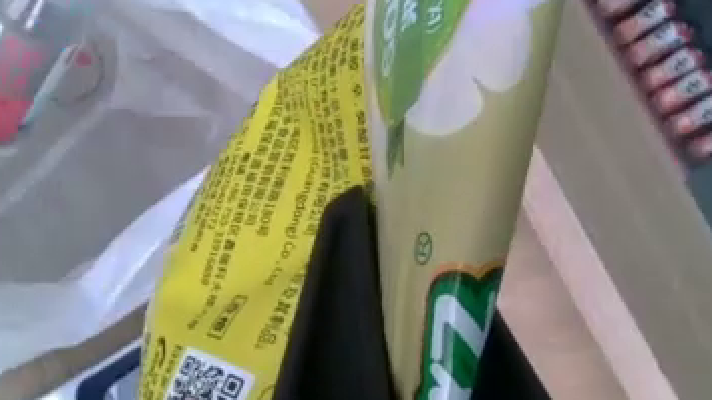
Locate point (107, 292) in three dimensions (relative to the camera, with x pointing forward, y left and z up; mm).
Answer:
(326, 129, -47)

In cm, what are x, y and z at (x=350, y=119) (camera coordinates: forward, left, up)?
(10.7, 0.1, 1.3)

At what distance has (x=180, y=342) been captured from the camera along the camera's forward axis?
0.353ft

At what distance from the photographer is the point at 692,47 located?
5.460ft

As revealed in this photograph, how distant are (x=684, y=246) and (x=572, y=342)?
0.17 meters

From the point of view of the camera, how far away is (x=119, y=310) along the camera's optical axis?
33.5cm

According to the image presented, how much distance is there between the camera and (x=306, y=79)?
119mm

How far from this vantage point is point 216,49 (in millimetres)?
430

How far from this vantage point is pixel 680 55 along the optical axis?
1.66m

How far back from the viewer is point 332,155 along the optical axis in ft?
0.35

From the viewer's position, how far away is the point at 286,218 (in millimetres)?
109

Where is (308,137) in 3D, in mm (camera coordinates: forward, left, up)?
(113, 8, 11)

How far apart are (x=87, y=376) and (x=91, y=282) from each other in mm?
62

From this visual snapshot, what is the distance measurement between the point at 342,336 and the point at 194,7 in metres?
0.37

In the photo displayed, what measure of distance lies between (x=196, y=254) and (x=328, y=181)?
1.14 inches

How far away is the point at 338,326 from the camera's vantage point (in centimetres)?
8.3
